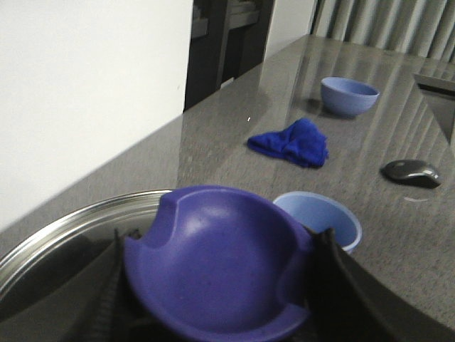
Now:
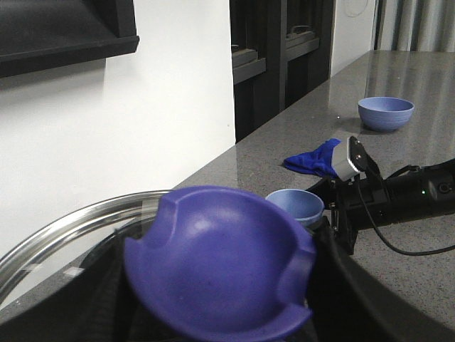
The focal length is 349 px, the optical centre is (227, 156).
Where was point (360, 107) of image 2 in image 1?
[323, 87]
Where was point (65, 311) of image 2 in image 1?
on the gripper
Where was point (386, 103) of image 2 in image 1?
[351, 86]
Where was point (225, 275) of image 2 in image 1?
moved
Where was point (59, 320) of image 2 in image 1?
on the gripper
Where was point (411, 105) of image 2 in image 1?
[375, 92]
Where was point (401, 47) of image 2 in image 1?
[335, 36]
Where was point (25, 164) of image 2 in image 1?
out of view
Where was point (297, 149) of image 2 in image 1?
[258, 128]
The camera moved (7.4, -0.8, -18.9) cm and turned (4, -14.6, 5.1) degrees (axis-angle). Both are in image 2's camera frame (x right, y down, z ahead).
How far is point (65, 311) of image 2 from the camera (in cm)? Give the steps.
Same point in image 1: it moves with the camera, so can't triangulate
Depth by eye ≈ 8.7 cm
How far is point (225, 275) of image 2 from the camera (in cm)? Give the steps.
Same point in image 1: it moved, so can't triangulate
Depth by eye ≈ 11.7 cm
